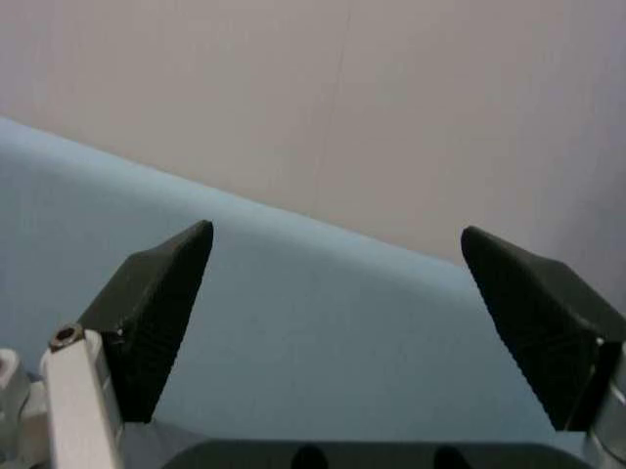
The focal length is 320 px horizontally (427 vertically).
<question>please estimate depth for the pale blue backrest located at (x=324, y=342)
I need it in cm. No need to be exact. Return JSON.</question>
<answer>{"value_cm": 68}</answer>
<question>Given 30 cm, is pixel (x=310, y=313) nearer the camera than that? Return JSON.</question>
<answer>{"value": false}</answer>
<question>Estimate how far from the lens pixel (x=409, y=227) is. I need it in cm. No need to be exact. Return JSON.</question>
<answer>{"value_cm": 75}</answer>
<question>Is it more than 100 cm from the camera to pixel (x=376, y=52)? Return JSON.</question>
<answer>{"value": false}</answer>
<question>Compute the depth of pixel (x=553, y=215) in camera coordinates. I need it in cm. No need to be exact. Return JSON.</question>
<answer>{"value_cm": 74}</answer>
